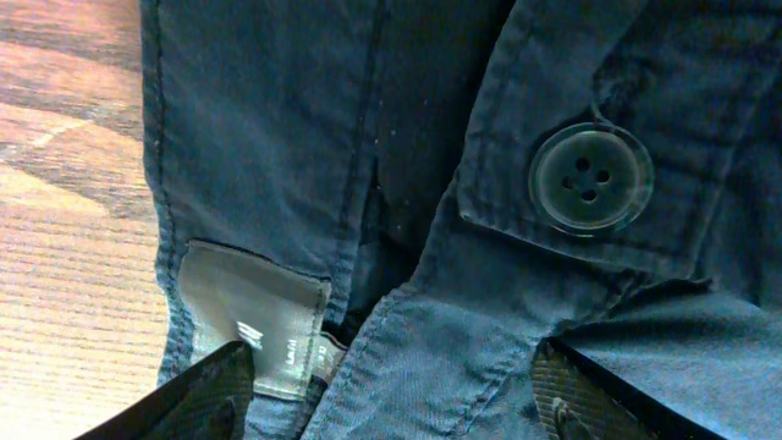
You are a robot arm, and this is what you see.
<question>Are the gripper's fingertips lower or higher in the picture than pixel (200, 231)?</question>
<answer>In the picture, the gripper's fingertips appear lower than pixel (200, 231).</answer>
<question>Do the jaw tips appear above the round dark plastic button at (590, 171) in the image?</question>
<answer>No.</answer>
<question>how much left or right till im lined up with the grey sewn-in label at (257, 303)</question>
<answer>I'd say 1.1 inches left.</answer>
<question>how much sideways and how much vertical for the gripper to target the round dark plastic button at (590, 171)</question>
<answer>Translate 1.4 inches right and 2.0 inches up.</answer>
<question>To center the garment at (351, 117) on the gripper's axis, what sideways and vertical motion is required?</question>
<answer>Approximately 0.3 inches left and 2.3 inches up.</answer>
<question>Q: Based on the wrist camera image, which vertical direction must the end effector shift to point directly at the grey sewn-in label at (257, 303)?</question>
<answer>Up, as the camera sees it.</answer>
